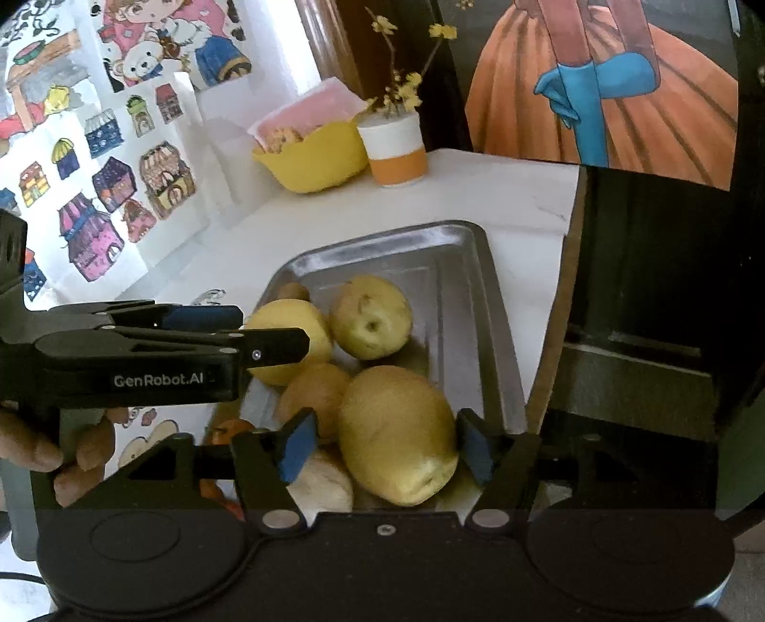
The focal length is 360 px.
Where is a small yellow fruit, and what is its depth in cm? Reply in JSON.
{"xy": [397, 435], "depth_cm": 11.8}
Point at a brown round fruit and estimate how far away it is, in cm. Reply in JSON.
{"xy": [320, 387], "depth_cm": 16.5}
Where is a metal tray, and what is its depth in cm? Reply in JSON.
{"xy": [442, 264], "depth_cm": 29.0}
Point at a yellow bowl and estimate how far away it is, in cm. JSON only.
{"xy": [333, 154], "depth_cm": 45.1}
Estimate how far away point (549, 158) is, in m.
0.631
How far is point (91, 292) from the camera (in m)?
0.342
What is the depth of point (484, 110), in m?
0.629
